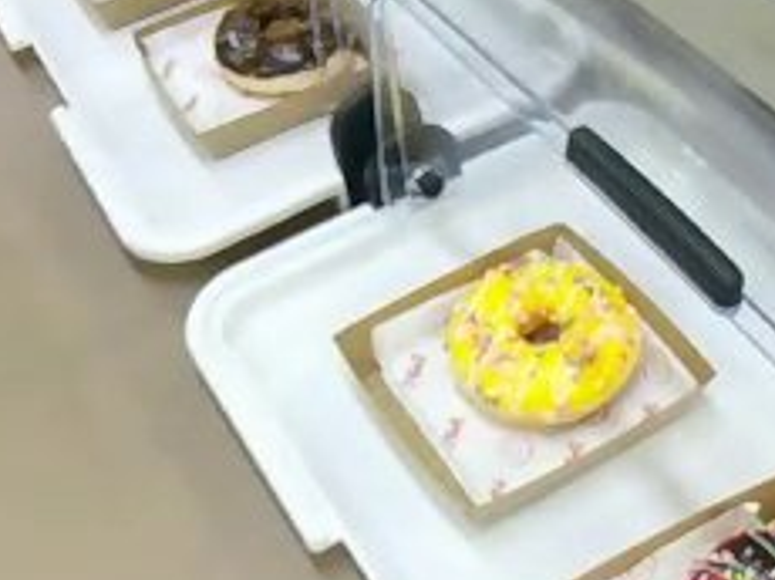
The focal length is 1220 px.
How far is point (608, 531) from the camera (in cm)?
55.8
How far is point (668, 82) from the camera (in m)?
0.474
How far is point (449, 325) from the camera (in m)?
0.622
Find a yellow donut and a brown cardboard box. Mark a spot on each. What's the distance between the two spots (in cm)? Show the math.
Yellow donut: at (540, 335), depth ≈ 60.4 cm
Brown cardboard box: at (355, 342), depth ≈ 60.9 cm
Gap in the image plane ≈ 9.2 cm
Depth gap = 60.9 − 60.4 = 0.5 cm
Straight-line distance = √(gap in the image plane² + depth gap²) = √(9.2² + 0.5²) = 9.2 cm
